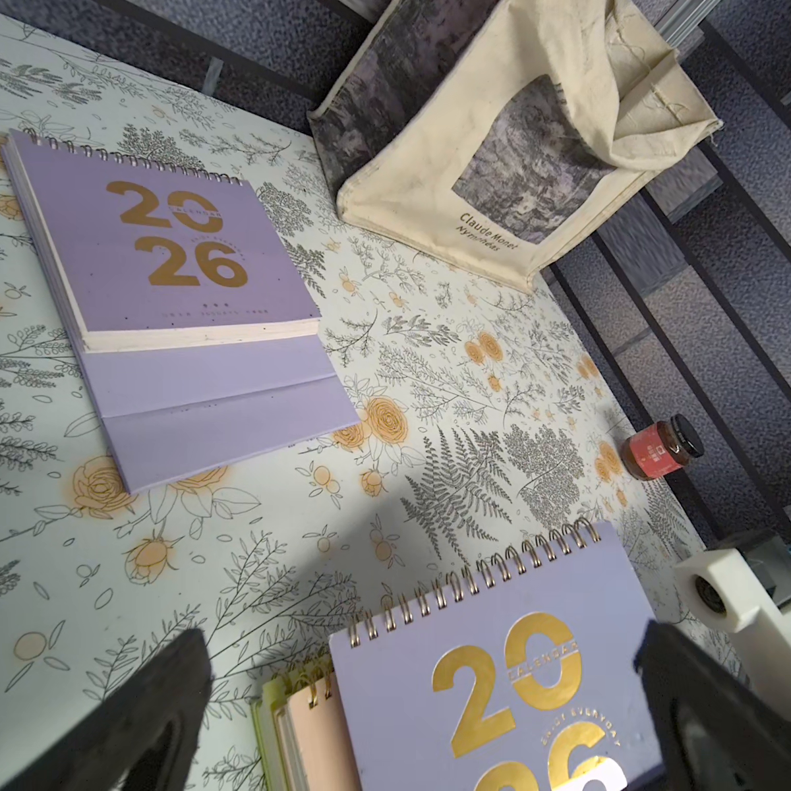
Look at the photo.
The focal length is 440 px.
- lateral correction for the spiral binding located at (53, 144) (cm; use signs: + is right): -23
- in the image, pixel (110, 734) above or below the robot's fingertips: below
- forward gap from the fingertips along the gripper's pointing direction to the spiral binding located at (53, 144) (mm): 244
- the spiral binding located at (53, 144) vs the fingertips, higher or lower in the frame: higher
